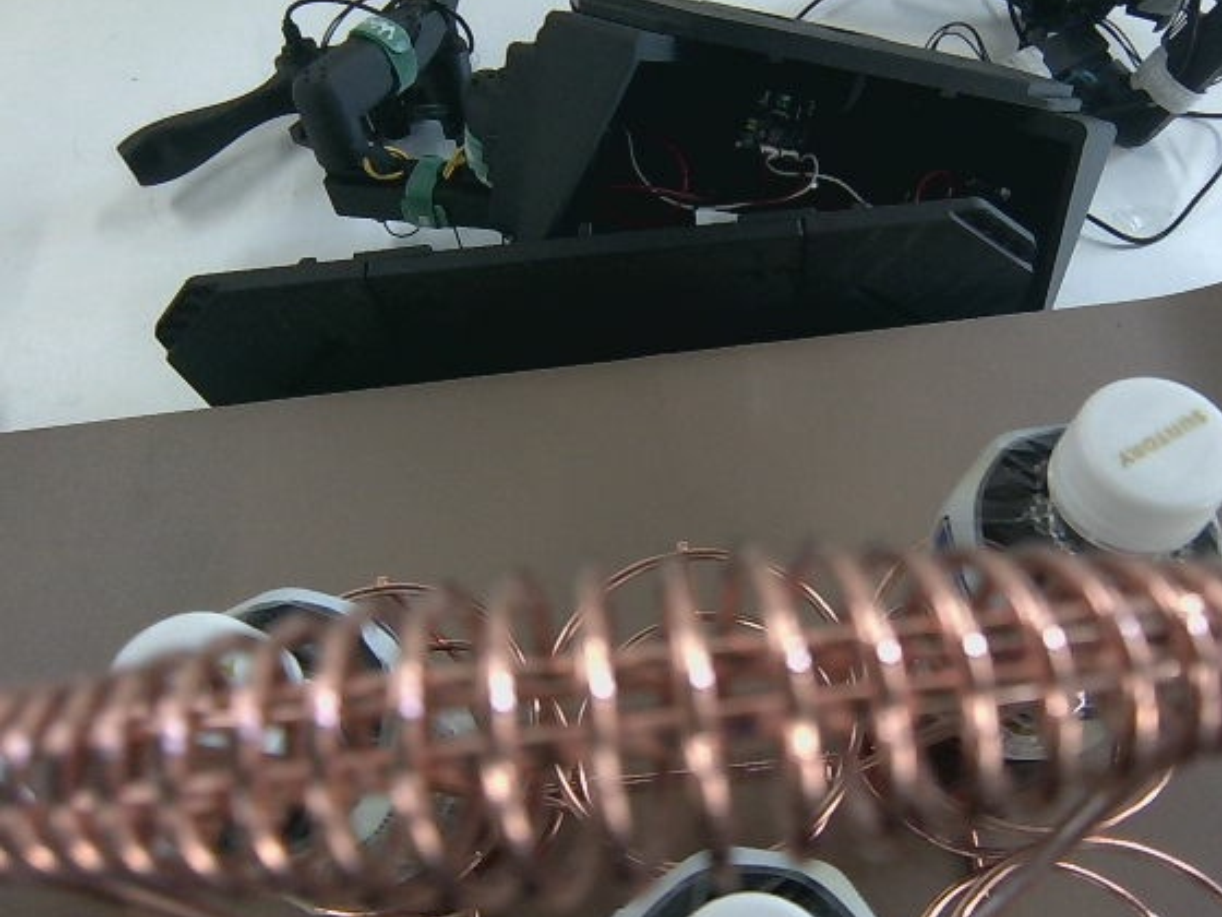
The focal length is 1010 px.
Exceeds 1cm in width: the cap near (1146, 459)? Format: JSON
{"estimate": true}
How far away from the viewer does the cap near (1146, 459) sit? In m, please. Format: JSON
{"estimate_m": 0.189}
